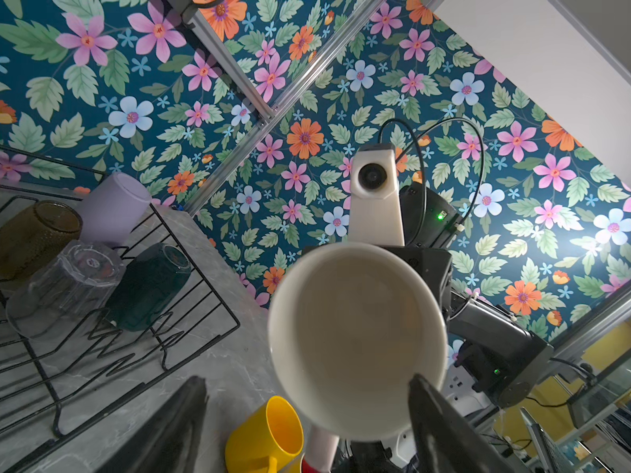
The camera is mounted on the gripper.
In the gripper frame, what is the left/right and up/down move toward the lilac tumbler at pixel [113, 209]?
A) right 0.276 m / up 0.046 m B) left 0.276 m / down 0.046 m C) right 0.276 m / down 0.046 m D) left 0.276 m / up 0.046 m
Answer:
B
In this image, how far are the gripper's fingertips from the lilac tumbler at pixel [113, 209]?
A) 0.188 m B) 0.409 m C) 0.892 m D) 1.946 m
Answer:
B
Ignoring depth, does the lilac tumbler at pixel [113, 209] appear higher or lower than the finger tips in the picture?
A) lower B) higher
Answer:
B
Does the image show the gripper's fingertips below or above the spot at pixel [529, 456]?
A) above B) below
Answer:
A
